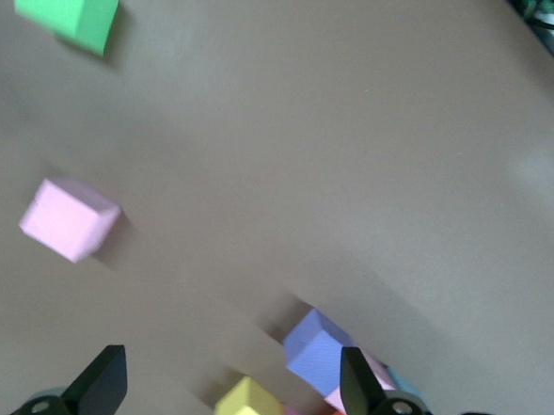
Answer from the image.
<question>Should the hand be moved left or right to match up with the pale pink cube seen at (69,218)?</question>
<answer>left</answer>
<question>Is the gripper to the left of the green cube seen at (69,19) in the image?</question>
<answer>no</answer>
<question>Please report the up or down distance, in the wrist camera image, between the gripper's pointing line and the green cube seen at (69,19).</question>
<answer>up: 242 mm</answer>
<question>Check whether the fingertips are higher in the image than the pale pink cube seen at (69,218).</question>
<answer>no</answer>
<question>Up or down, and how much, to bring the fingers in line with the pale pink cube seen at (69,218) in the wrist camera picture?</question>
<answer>up: 55 mm</answer>
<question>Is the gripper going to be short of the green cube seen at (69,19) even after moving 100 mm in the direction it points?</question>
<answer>yes</answer>
